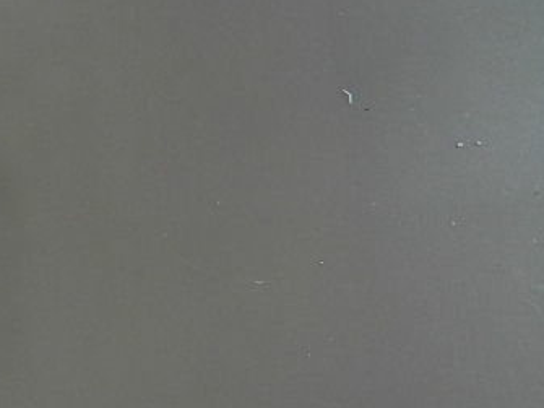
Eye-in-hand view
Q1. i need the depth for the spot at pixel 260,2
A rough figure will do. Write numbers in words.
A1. three hundred eighty-nine millimetres

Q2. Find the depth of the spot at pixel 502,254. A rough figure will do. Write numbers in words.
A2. three hundred eighty-one millimetres

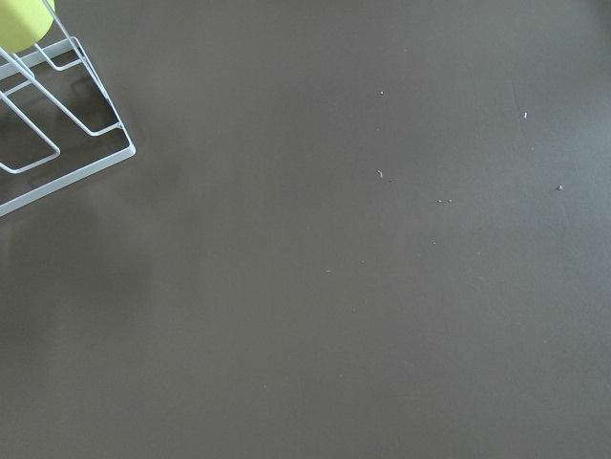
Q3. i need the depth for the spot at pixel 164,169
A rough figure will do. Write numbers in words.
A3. four hundred one millimetres

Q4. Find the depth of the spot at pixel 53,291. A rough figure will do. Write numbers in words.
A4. three hundred sixty-six millimetres

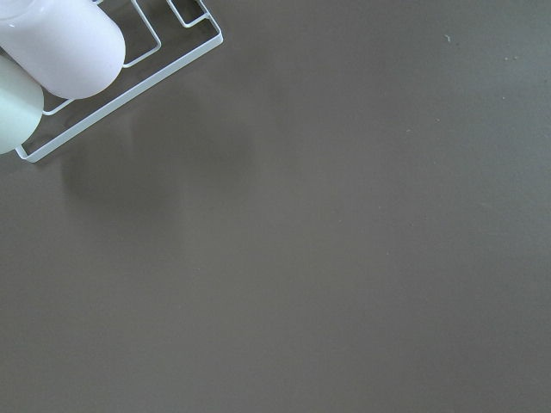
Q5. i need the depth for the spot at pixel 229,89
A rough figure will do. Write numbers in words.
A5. three hundred ninety-eight millimetres

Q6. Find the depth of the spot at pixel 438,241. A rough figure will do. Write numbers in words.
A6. three hundred seventy-five millimetres

